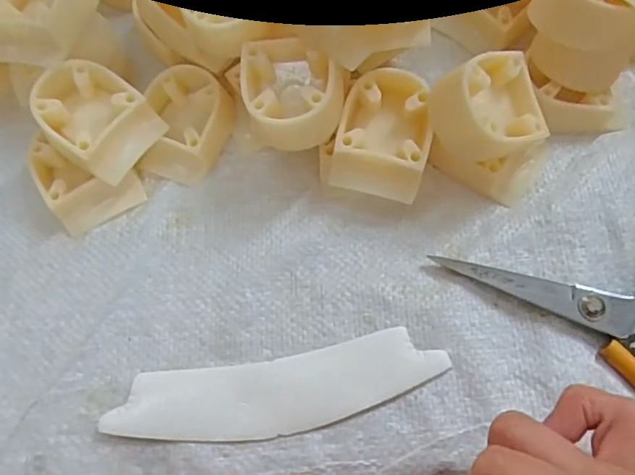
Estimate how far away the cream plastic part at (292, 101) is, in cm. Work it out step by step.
Edge pixels: (292, 37), (292, 151)
Actual size ≈ 5.5 cm
Size in pixels = 151 - 37 = 114 px
Focal length ≈ 550 px
Distance = focal length · actual size / size in pixels = 550 · 5.5 / 114 = 26.5 cm
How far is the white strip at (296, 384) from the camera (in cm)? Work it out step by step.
Edge pixels: (98, 424), (450, 361)
Actual size ≈ 16.6 cm
Size in pixels = √((450 - 98)² + (424 - 361)²) = 358 px
Distance = focal length · actual size / size in pixels = 550 · 16.6 / 358 = 25.5 cm
